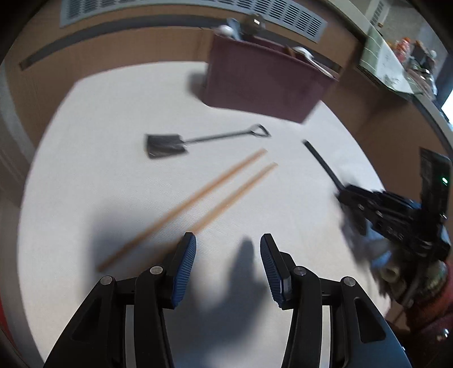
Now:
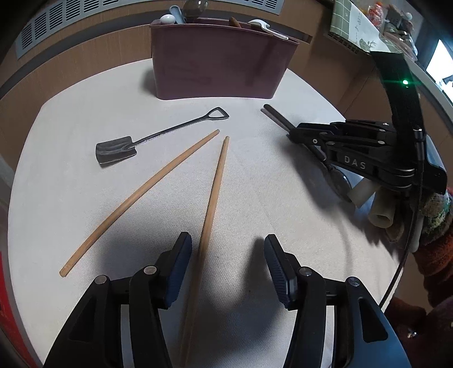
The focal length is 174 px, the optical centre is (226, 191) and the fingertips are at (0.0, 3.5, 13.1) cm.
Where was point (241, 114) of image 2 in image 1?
[279, 135]
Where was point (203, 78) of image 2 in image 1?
[249, 94]
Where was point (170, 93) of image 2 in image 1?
[217, 101]
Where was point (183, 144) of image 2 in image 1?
[232, 155]
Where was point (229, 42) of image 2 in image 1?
[280, 68]
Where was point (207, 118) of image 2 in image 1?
[251, 133]
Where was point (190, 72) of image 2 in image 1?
[240, 87]
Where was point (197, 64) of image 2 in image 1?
[248, 81]
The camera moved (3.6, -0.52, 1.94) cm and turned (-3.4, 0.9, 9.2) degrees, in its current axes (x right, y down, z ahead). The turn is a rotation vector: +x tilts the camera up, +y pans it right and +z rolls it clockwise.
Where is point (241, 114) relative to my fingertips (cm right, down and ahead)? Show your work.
In image 1: (279, 135)
Lens distortion: small
With the camera's turn undone = (279, 135) rotated by (3.4, -0.9, -9.2) degrees = (267, 116)
Parallax in x = 267 - 241 = 26 px
Pixels from centre = 267 - 226 = 41 px
Depth = (focal length · move right - pixels from centre · move ahead) / parallax = (174 · 3.6 - 41 · 1.94) / 26 = (626.4 - 79.54) / 26 = 546.86 / 26 = 21.0 cm
Right of the camera ≈ 1.9 cm
Down from the camera ≈ -10.0 cm
From the fingertips = (right, down, depth) - fingertips = (1.9, -10.0, 21.0) - (0.0, 3.5, 13.1) = (1.9, -13.5, 7.9) cm
Between the fingers? no
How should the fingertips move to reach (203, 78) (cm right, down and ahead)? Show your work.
In image 1: (249, 94)
Lens distortion: too large to triangulate
Depth by eye ≈ 18.3 cm
Right of the camera ≈ -2.9 cm
Down from the camera ≈ -14.1 cm
From the fingertips = (right, down, depth) - fingertips = (-2.9, -14.1, 18.3) - (0.0, 3.5, 13.1) = (-2.9, -17.6, 5.2) cm
Between the fingers? no
